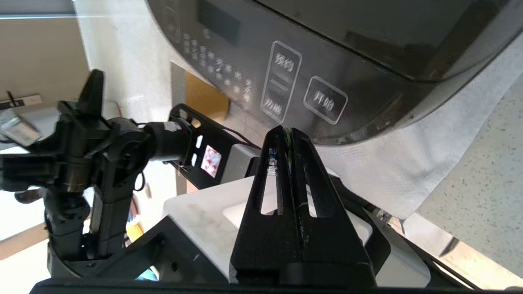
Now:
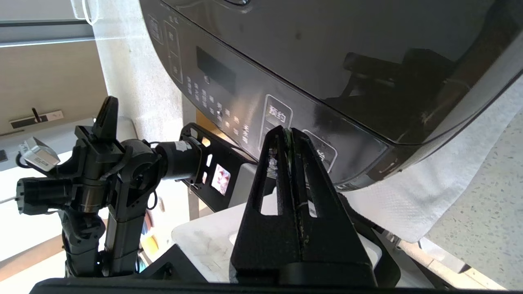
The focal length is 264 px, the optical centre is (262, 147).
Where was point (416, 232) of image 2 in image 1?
[408, 207]
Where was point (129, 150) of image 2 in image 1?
[116, 127]
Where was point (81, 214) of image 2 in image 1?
[64, 193]
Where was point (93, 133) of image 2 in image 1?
[77, 108]
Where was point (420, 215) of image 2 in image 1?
[412, 190]
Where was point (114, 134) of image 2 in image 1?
[100, 111]
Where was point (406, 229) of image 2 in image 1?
[397, 204]
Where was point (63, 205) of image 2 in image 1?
[45, 183]
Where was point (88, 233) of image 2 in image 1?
[72, 213]
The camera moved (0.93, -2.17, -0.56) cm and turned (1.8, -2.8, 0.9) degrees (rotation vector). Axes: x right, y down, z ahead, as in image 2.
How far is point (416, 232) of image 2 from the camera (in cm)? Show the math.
In image 1: (408, 207)
Lens distortion: small
Corrected for the turn = (408, 207) rotated by (-1.8, 2.8, -0.9) degrees = (428, 215)
Parallax in y = 215 − 232 = -17 px
Pixels from centre = 215 − 147 = 68 px
Depth = (focal length × move down − pixels from centre × move ahead) ÷ parallax = (264 × (-2.17) − 68 × (-0.56)) ÷ (-17) = (-572.88 − (-38.08)) ÷ (-17) = -534.8 ÷ (-17) = 31.5 cm
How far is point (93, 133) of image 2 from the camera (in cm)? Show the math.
In image 1: (77, 108)
Lens distortion: small
Corrected for the turn = (77, 108) rotated by (-1.8, 2.8, -0.9) degrees = (96, 120)
Parallax in y = 120 − 133 = -13 px
Pixels from centre = 120 − 147 = -27 px
Depth = (focal length × move down − pixels from centre × move ahead) ÷ parallax = (264 × (-2.17) − (-27) × (-0.56)) ÷ (-13) = (-572.88 − 15.12) ÷ (-13) = -588 ÷ (-13) = 45.2 cm
